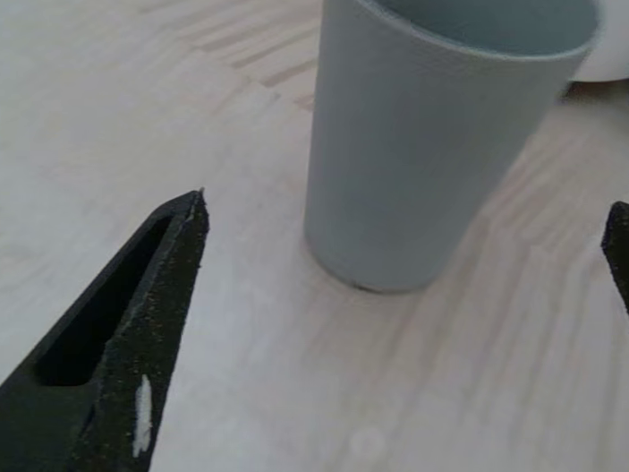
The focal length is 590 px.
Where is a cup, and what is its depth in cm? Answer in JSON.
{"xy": [458, 11], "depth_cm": 21.0}
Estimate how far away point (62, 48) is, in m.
0.30
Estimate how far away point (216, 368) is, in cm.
20.5
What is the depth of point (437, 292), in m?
0.24
